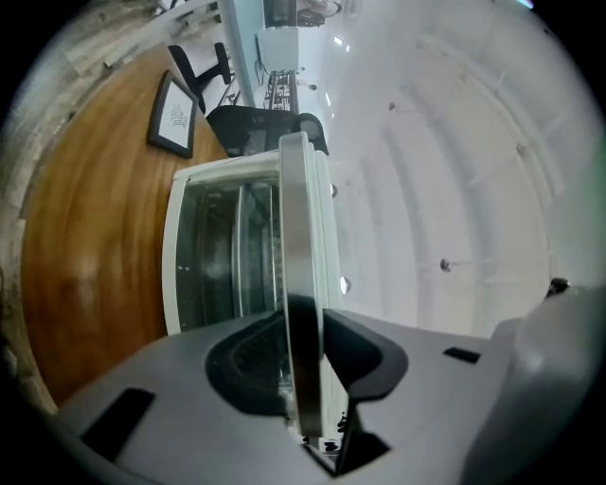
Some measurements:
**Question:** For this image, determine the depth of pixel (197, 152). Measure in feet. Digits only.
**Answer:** 0.8

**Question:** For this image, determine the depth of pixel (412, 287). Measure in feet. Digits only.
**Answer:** 8.8

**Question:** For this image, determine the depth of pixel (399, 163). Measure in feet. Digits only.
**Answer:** 9.2

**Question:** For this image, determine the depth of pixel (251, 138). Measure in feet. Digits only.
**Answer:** 2.0

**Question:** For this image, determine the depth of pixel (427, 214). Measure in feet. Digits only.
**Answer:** 7.5

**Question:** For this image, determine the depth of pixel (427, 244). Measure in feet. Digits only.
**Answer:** 7.7

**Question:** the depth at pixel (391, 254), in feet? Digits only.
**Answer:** 11.2

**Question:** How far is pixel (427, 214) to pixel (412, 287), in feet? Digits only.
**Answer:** 5.3

